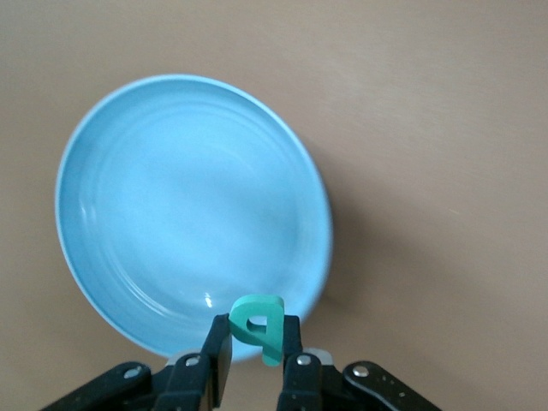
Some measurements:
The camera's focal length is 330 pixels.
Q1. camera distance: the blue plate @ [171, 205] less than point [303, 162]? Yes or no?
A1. no

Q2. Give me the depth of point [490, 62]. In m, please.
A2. 0.191 meters

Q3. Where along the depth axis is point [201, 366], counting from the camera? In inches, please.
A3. 4.5 inches

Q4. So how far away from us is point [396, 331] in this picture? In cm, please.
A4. 23.2 centimeters

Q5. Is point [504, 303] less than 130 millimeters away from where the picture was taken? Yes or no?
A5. no

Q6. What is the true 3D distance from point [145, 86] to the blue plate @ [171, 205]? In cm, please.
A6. 8.2 centimeters

